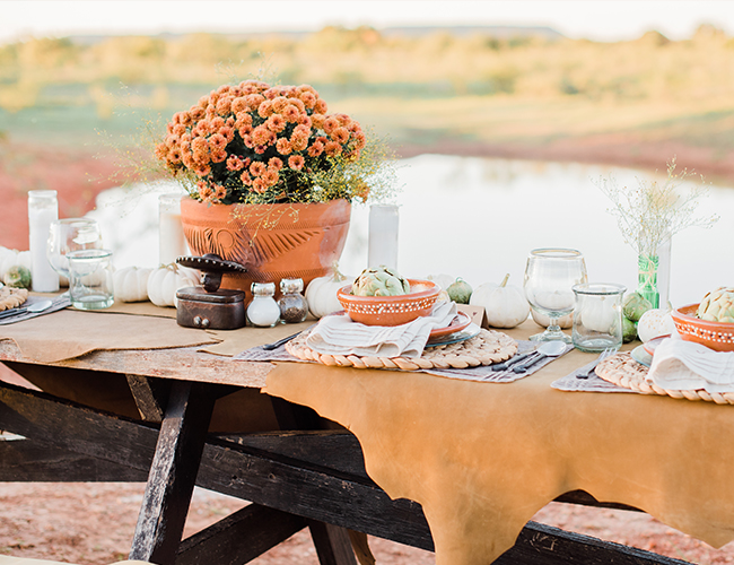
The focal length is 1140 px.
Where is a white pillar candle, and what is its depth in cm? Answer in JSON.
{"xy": [41, 238], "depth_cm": 238.6}
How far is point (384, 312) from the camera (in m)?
1.83
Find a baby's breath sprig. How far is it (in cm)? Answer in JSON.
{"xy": [656, 208], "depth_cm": 197.9}
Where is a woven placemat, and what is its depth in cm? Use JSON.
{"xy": [430, 356], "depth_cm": 178.6}
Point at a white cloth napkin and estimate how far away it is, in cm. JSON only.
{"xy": [378, 335], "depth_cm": 179.4}
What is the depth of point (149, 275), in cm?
225.0
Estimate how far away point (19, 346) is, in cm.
197.8
